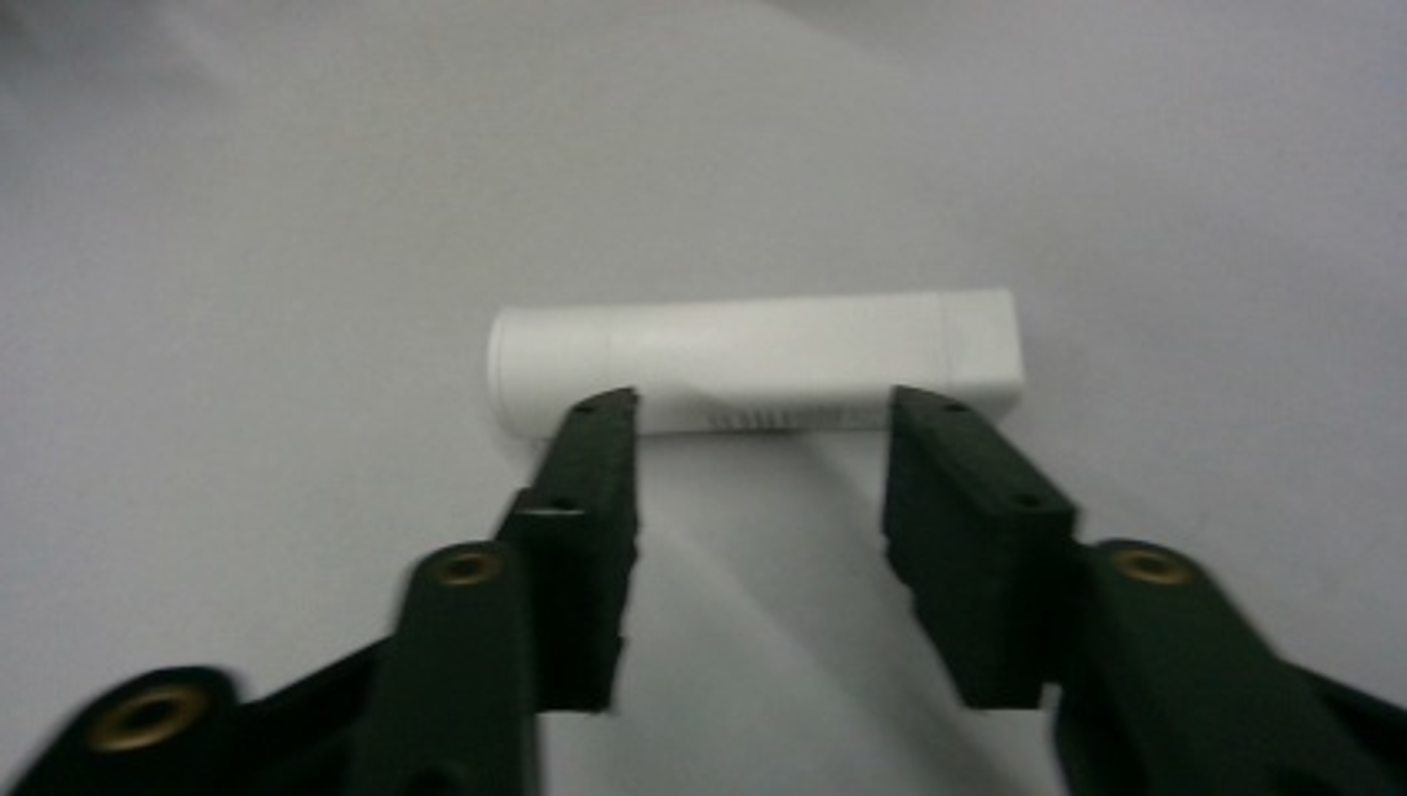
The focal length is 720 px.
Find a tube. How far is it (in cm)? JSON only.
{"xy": [758, 363], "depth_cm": 12.3}
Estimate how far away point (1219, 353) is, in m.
0.132
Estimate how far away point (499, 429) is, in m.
0.144
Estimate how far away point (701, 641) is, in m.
0.119
